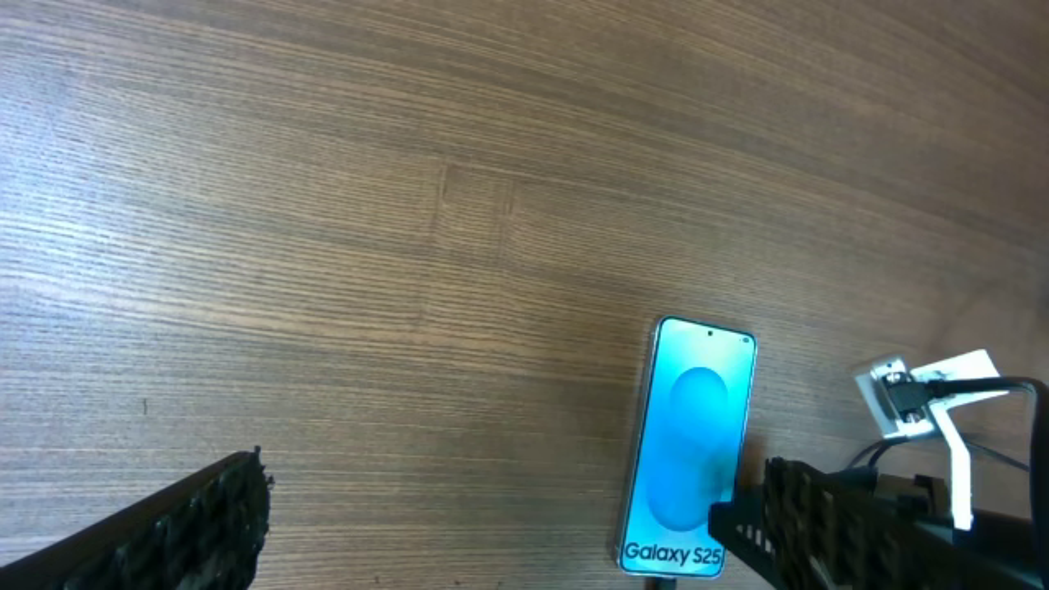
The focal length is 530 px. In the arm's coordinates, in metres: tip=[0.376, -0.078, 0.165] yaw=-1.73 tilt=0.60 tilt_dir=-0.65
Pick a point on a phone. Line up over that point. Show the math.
Phone: at (700, 363)
Going straight down, the gripper lands at: (412, 384)
Error right in the picture ≈ 0.165 m
Error up in the picture ≈ 0.009 m
Picture right, in the arm's axes = (cos(yaw), sin(yaw)) = (cos(-1.73), sin(-1.73)) = (-0.159, -0.987)
Picture up, in the arm's axes = (-sin(yaw), cos(yaw)) = (0.987, -0.159)
Move = error right × picture right + error up × picture up = 0.165 × (-0.159, -0.987) + 0.009 × (0.987, -0.159) = (-0.017, -0.164) m
Target = tip + move = (0.376, -0.078) + (-0.017, -0.164) = (0.359, -0.242) m
Distance to move = √((-0.017)² + (-0.164)²) = 0.165 m
Lined up before moving (within 0.02 m)? 0.165 ≥ 0.02, so no
